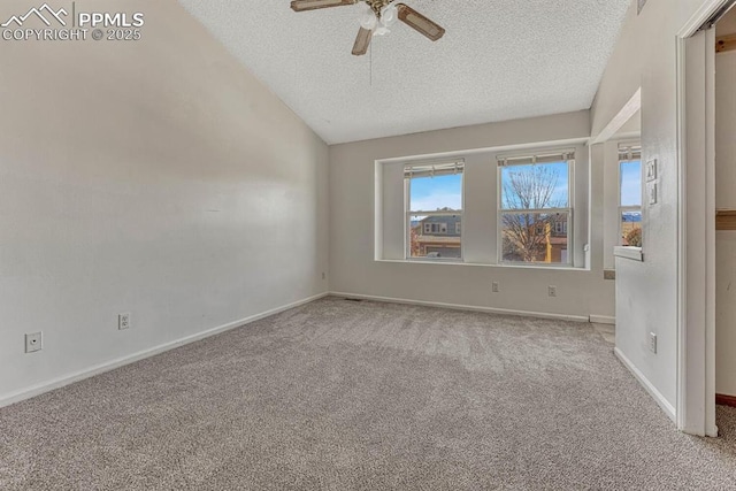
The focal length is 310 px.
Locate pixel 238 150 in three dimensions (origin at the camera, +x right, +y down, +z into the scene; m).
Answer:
(-1.45, -1.07, 3.48)

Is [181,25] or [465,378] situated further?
[181,25]

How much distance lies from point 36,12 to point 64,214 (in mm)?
1325

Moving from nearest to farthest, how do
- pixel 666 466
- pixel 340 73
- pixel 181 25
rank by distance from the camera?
pixel 666 466 < pixel 181 25 < pixel 340 73

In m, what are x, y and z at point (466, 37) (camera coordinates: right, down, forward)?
(0.90, -1.90, 2.84)

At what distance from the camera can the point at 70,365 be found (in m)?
2.18

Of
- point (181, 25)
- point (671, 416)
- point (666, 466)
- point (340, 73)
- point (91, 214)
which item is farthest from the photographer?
point (340, 73)

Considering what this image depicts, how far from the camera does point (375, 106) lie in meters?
3.96

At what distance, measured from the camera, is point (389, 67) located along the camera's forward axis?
130 inches

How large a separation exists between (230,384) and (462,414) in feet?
5.01

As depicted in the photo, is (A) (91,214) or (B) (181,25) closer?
(A) (91,214)

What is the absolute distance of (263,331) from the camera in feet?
10.8

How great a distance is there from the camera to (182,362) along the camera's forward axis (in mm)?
2504

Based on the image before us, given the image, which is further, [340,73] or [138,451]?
[340,73]

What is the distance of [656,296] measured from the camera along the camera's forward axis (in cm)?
194

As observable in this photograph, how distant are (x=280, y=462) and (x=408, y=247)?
148 inches

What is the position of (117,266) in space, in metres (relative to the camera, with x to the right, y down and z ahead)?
(-1.96, 0.16, 2.43)

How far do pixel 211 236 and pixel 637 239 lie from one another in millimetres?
4631

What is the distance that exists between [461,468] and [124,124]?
3.23 m

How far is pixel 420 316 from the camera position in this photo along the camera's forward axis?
391 cm

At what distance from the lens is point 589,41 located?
2.77 meters

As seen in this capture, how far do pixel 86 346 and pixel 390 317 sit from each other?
2824 mm

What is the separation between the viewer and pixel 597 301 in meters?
3.62
